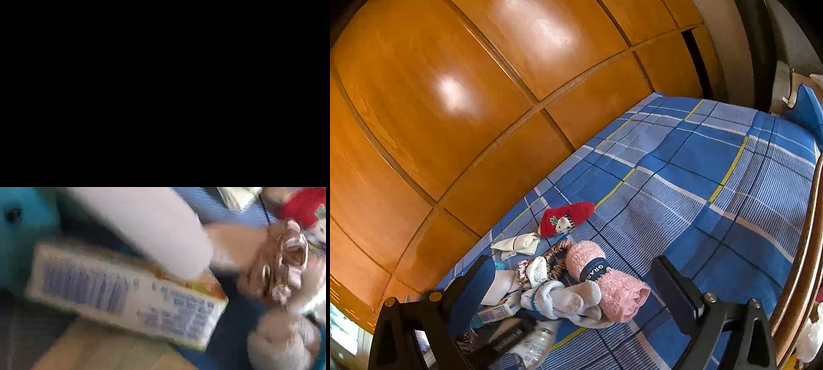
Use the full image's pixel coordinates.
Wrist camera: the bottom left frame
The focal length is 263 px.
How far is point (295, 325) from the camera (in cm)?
9.9
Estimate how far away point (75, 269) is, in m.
0.090
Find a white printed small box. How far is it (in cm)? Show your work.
Pixel: (124, 299)
Edges: (33, 263), (217, 322)
Apparent size = √((217 - 33)² + (322 - 263)²) = 193 px
Actual size ≈ 7.1 cm
Distance = focal length × actual size / apparent size = 263 × 7.1 / 193 = 9.7 cm
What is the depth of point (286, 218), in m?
0.179
